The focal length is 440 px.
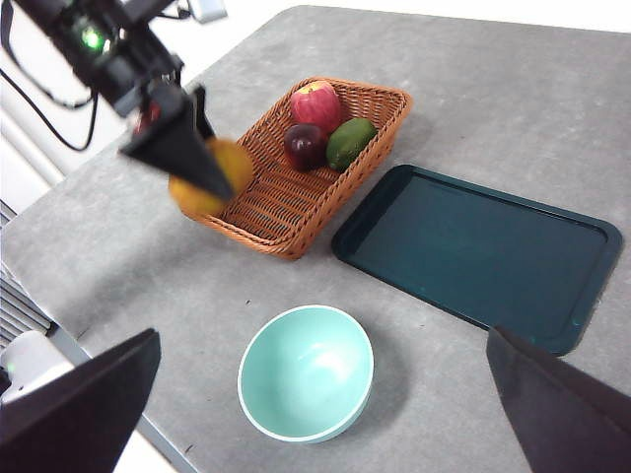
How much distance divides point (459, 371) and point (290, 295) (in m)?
0.196

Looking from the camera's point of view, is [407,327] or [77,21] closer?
[77,21]

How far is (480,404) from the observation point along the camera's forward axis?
37.9 cm

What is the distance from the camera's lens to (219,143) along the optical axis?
0.441 meters

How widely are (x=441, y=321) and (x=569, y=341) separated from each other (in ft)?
0.358

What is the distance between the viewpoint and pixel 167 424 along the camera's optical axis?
440 mm

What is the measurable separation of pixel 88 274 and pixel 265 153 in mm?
292

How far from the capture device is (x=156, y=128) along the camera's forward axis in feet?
1.191

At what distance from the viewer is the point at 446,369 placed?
1.328 feet

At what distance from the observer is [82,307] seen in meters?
0.569

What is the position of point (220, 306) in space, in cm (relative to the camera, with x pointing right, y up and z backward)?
(-11.9, -8.3, -51.5)

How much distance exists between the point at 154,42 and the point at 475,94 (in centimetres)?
45.3

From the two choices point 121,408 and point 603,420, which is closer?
point 603,420

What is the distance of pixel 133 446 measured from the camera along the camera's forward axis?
436mm

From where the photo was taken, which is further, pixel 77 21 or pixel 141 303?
pixel 141 303

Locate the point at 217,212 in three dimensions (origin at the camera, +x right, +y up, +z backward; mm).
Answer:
(-140, 30, -588)

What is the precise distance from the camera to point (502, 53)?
688 mm

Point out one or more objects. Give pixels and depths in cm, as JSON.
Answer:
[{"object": "grey tabletop", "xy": [553, 89], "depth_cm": 60.6}, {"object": "red apple", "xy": [315, 103], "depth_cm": 59.6}, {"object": "dark purple fruit", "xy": [303, 146], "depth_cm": 56.7}, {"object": "green fruit", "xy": [349, 144], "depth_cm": 54.9}, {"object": "dark flat tray", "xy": [476, 254], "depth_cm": 46.8}]
